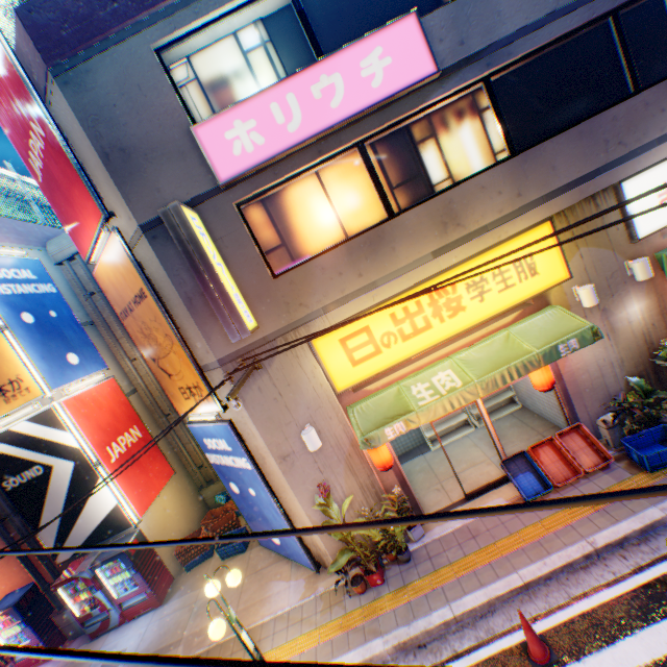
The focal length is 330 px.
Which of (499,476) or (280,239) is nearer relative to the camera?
(280,239)

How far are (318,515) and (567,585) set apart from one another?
475cm

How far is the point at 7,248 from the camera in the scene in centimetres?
1052

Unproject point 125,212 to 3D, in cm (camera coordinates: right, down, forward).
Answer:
(-408, -238, 654)

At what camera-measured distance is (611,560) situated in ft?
19.0

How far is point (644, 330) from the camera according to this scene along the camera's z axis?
7.63 m

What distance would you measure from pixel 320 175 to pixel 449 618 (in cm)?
882

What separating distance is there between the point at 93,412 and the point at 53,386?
4.62 feet

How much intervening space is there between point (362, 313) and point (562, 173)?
4.89 metres

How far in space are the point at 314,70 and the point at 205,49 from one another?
2.39m

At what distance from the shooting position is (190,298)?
22.0 feet

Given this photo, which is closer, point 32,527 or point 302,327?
point 302,327

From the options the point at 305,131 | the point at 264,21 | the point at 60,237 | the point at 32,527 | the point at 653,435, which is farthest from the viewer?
the point at 60,237

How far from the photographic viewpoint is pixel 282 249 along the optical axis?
7262 millimetres

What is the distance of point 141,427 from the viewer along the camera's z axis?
12258mm

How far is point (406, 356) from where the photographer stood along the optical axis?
7.26 metres

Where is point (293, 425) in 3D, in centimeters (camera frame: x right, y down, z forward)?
(-87, 200, 724)

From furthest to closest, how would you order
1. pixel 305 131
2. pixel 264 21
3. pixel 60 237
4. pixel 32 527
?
pixel 60 237
pixel 32 527
pixel 264 21
pixel 305 131

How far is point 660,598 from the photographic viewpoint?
505cm

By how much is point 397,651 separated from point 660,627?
4.02 metres

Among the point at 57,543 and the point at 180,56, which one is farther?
the point at 57,543

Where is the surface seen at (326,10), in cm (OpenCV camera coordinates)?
(-13, -642, 664)

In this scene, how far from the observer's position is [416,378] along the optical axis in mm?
7227
